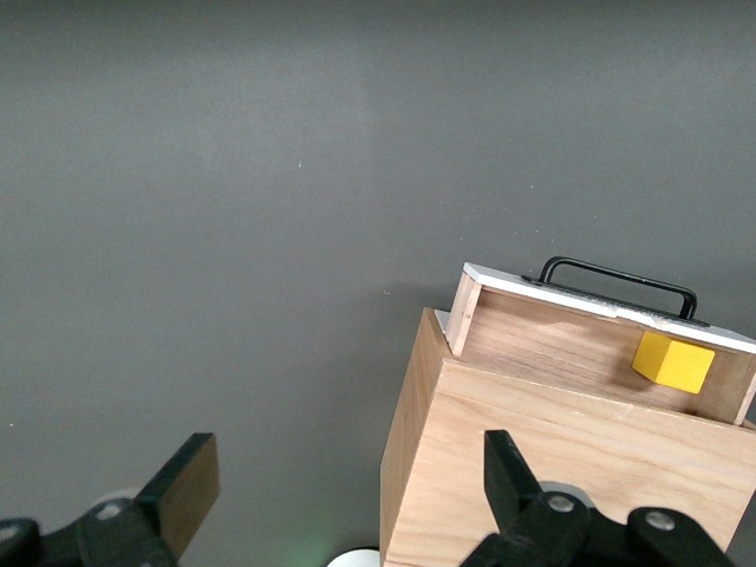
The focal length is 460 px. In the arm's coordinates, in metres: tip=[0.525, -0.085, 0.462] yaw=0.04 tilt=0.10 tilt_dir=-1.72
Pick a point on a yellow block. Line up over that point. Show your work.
Yellow block: pixel (678, 365)
Where the gripper would land: (380, 271)
Offset right in the picture ~ 0.305 m
Offset up in the picture ~ -0.076 m
Picture right, in the arm's axes = (cos(yaw), sin(yaw)) = (cos(0.04), sin(0.04)) = (0.999, 0.040)
Picture up, in the arm's axes = (-sin(yaw), cos(yaw)) = (-0.040, 0.999)
Move = offset right * picture right + offset up * picture up = 0.305 * (0.999, 0.040) + (-0.076) * (-0.040, 0.999) = (0.308, -0.064) m
Goal = tip + move = (0.525, -0.085) + (0.308, -0.064) = (0.833, -0.149) m
Length of the move = sqrt(0.308**2 + (-0.064)**2) = 0.315 m
Lined up already (within 0.02 m)? 0.315 >= 0.02, so no
